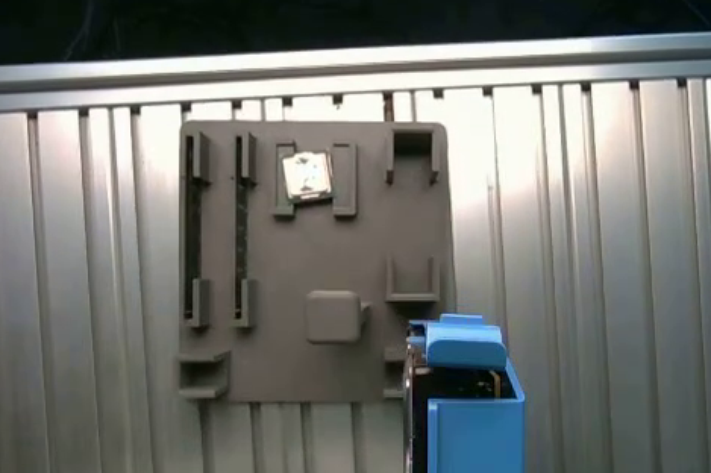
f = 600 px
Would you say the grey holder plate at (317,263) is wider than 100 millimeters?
Yes.

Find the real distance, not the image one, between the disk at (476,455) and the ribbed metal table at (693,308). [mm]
422 millimeters.

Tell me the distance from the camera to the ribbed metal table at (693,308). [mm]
486 millimeters.

